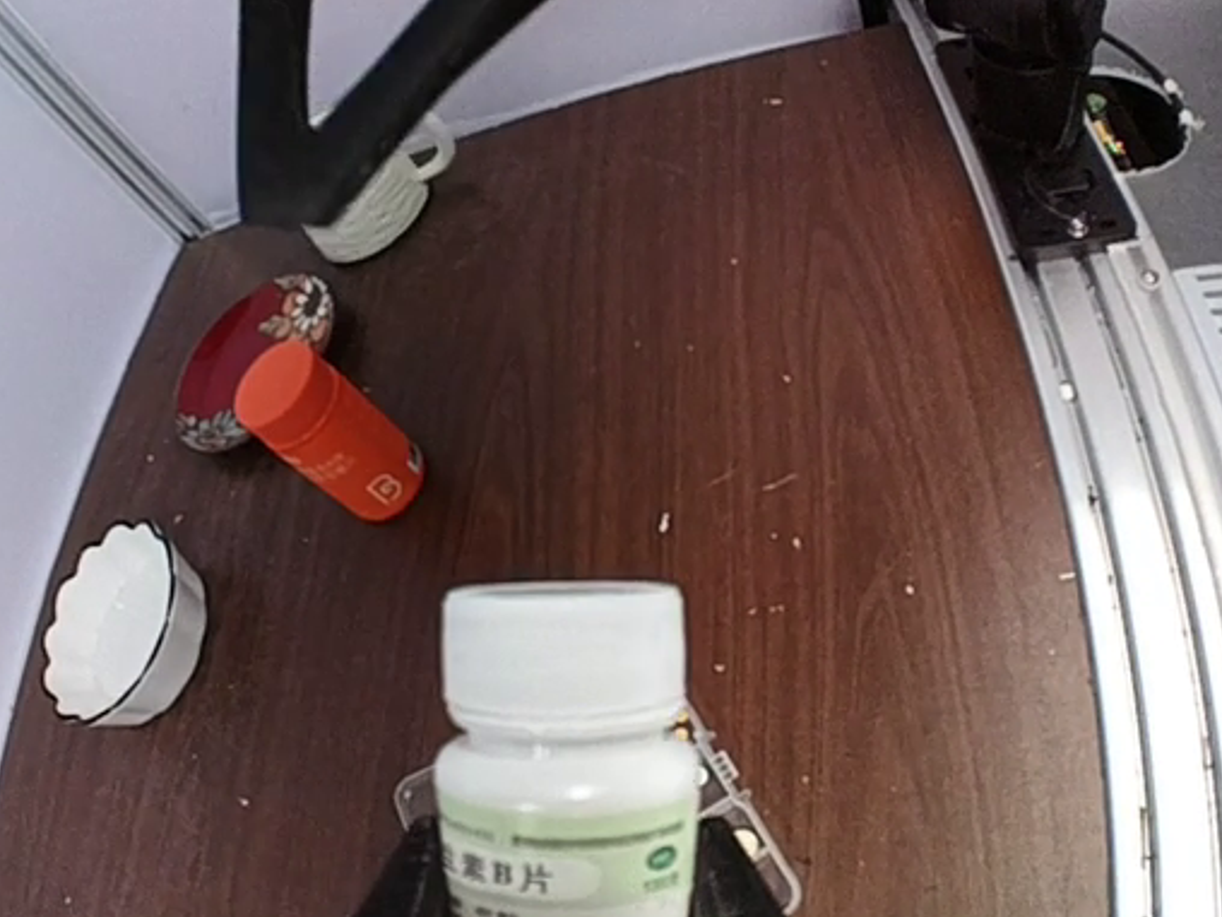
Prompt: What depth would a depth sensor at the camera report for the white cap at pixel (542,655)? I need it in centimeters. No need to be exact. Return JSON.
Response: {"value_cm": 7}

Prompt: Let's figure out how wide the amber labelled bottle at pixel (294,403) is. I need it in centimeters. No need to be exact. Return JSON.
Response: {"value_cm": 5}

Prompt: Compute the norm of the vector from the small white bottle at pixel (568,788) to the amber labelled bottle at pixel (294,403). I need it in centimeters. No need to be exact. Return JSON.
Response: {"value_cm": 33}

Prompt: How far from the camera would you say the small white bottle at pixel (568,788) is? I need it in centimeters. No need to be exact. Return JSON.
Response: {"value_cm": 7}

